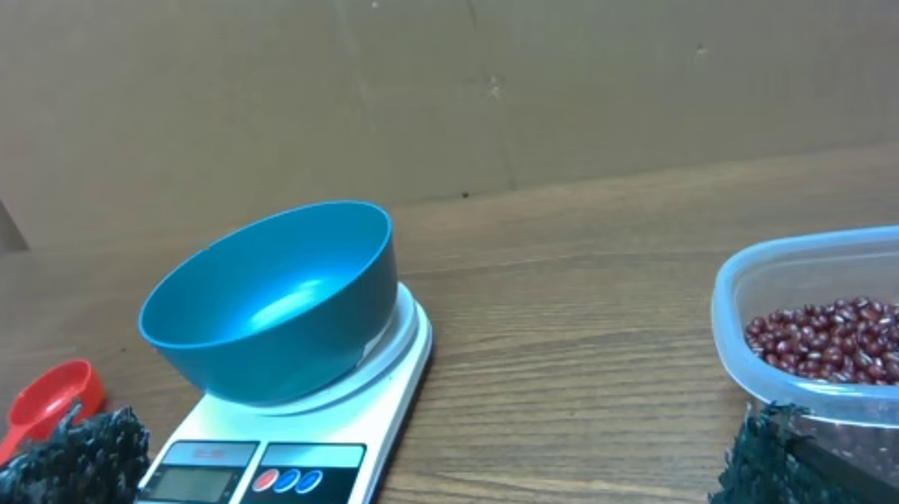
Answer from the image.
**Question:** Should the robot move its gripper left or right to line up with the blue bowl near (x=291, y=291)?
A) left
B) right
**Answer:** A) left

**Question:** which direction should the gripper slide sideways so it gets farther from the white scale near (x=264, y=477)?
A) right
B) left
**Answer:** A) right

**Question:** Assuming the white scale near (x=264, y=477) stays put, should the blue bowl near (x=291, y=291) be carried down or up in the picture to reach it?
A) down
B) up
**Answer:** A) down

